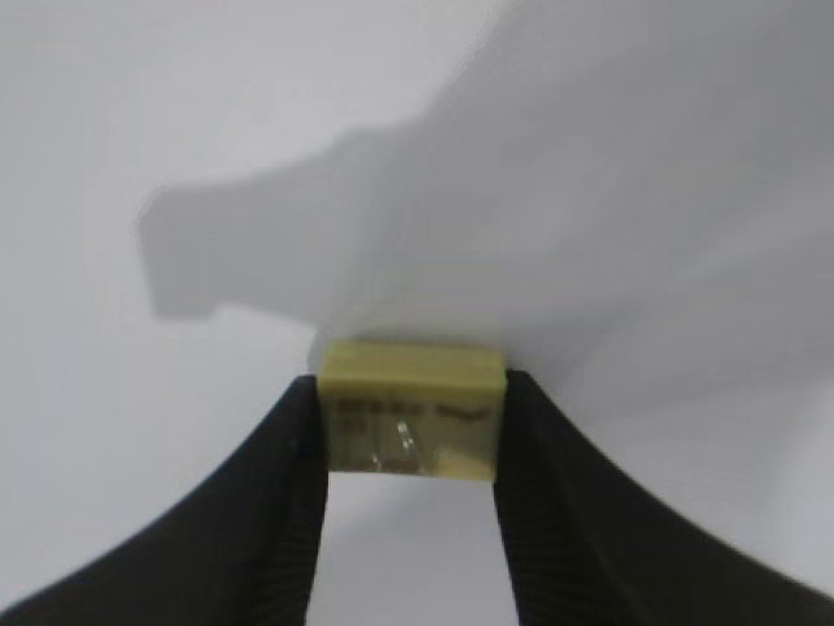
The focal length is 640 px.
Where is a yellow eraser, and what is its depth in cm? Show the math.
Position in the image: (407, 410)
Edges: (320, 403), (501, 415)
Apparent span = √((501 − 320)² + (415 − 403)²) = 181 px
Physical span ≈ 3.0 cm
Depth = focal length × physical span ÷ apparent span = 640 × 3.0 ÷ 181 = 10.6 cm
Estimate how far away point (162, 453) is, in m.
0.130
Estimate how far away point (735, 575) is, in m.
0.062
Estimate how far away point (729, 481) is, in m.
0.129
